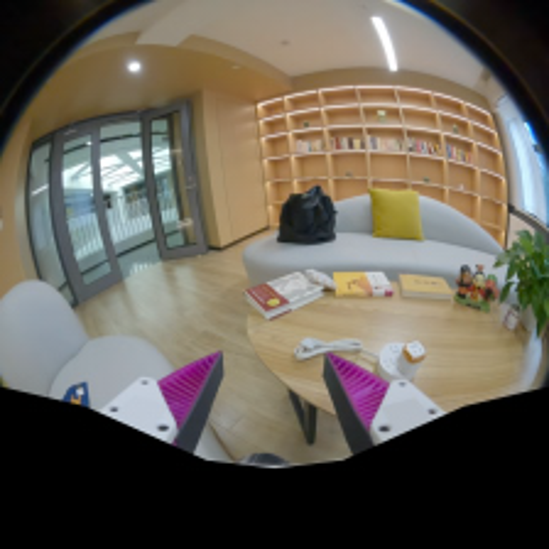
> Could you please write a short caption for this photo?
A two-jawed gripper reaches towards a wooden table in a bright lounge with a curved sofa and lit bookshelves.
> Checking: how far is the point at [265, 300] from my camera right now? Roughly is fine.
627 mm
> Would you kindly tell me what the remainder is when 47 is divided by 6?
The remainder is 5, because 6 times 7 is 42 and 47 minus 42 is 5.
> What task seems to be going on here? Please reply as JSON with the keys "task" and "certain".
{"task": "possibly picking up or tidying items on a wooden table with a gripper", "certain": false}
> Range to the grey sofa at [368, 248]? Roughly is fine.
1176 mm
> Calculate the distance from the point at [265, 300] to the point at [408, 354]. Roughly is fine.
418 mm
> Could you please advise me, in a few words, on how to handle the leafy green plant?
Gently, without pulling its leaves.
